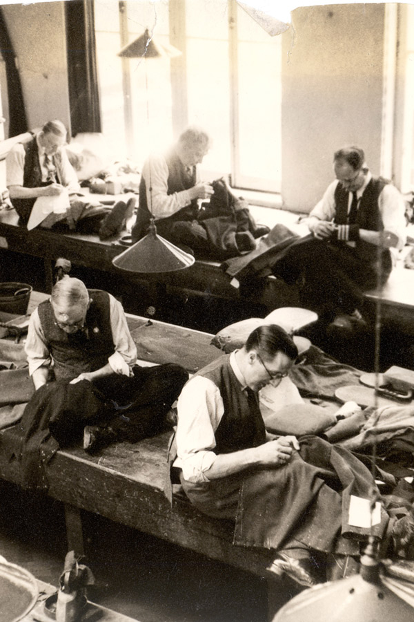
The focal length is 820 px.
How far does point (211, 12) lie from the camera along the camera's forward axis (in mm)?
9141

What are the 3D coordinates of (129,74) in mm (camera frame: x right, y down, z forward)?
(-843, -2568, 8891)

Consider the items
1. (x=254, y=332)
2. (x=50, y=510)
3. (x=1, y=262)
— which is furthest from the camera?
(x=1, y=262)

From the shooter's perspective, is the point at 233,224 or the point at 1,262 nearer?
the point at 233,224

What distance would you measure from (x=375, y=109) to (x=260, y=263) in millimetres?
1919

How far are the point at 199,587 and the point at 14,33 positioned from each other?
6.32 m

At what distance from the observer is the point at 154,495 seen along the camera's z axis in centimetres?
427

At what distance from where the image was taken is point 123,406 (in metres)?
5.00

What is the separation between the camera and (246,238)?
7156 mm

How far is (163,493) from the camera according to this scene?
423 centimetres

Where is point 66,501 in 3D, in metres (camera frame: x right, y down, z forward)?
(-0.81, 1.10, 4.72)

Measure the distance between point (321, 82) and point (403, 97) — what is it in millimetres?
832

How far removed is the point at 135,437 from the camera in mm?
4711

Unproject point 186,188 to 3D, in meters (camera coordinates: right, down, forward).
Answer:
(-0.17, -1.05, 7.01)

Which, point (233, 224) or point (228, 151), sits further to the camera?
point (228, 151)

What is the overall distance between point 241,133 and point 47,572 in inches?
206

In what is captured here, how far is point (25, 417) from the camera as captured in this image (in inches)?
188

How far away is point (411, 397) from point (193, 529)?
173 centimetres

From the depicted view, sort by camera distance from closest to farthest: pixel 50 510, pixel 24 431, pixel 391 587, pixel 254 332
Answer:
pixel 391 587 < pixel 254 332 < pixel 24 431 < pixel 50 510

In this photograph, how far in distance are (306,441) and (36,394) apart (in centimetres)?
165

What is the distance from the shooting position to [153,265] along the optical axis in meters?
4.74

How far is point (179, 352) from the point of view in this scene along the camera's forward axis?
19.0ft

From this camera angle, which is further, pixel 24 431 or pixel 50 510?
pixel 50 510
